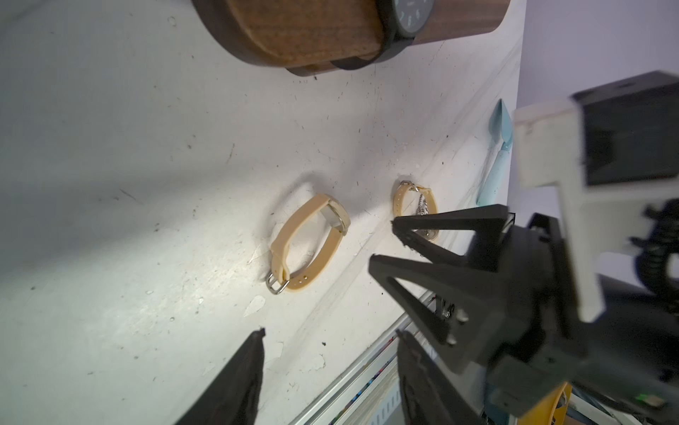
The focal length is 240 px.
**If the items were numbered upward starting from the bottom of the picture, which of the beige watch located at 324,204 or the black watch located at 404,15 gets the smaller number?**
the beige watch

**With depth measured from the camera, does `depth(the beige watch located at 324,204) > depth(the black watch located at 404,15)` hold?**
yes

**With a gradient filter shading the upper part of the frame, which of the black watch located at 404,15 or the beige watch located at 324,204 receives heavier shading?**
the black watch

